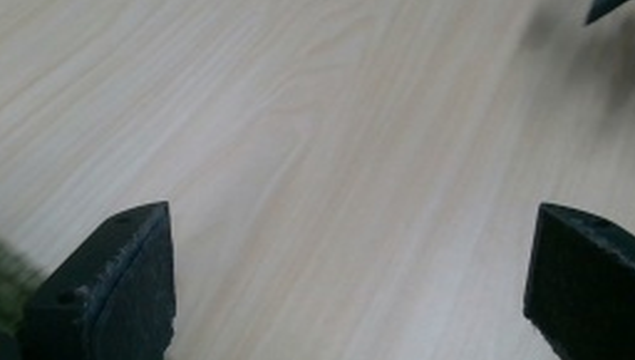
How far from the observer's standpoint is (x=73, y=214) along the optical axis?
26.8cm

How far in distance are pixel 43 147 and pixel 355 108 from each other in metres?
0.188

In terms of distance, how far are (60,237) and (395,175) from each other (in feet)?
0.633

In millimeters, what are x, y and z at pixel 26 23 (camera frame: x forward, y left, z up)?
(319, 174, 93)

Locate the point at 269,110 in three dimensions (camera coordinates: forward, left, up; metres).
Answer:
(0.334, 0.030, 0.043)

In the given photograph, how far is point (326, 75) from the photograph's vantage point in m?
0.361

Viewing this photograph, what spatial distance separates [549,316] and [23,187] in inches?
10.17

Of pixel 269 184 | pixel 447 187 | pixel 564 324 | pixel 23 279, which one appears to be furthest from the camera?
pixel 447 187

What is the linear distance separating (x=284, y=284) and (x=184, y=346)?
0.059m

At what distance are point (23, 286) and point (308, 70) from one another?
8.41 inches

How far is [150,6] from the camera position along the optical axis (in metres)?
0.350

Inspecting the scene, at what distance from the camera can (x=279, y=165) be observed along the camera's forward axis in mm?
315

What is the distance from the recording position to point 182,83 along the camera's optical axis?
1.071ft

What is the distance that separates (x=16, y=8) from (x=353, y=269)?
254mm

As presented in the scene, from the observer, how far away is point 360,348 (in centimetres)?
27.2

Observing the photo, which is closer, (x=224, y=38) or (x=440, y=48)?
(x=224, y=38)

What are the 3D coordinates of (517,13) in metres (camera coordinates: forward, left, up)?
(0.452, -0.164, 0.137)

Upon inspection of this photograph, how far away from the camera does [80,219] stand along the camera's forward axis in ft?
0.878

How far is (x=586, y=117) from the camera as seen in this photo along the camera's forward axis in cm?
41.0

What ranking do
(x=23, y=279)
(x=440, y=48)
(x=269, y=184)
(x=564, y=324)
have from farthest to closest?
(x=440, y=48)
(x=269, y=184)
(x=23, y=279)
(x=564, y=324)

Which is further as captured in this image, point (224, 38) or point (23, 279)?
point (224, 38)

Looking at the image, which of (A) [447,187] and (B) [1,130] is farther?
(A) [447,187]

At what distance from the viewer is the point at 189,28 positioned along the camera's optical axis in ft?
1.147
